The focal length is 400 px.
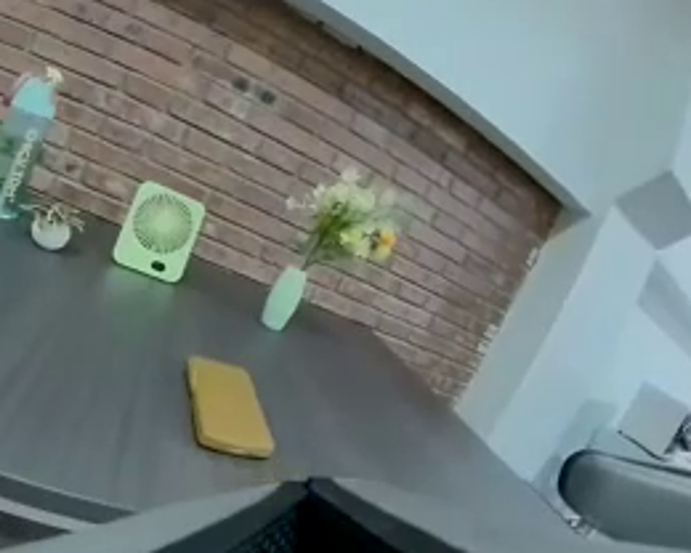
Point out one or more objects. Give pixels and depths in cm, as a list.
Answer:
- calculator (229, 405): 39.9 cm

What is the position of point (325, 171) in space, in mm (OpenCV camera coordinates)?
(-51, -278, 1037)

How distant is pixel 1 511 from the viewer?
0.20 metres

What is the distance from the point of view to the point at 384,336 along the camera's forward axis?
1.24 m

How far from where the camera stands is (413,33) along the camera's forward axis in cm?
88.3

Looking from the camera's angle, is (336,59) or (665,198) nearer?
(336,59)

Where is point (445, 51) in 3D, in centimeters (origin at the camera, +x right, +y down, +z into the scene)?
(25.4, -56.1, 92.4)

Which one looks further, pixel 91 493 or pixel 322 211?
pixel 322 211

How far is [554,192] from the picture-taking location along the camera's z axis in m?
1.24

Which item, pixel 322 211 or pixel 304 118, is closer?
pixel 322 211

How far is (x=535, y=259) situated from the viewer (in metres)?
1.38

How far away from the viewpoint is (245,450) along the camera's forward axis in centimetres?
35.0

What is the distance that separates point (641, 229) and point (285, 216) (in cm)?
126.4

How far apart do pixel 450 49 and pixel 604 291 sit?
963 mm

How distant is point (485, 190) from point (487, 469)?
0.88 m

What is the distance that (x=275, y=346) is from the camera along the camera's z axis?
67.6cm

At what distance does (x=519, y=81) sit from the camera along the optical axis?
1018mm

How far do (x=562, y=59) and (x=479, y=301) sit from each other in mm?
810
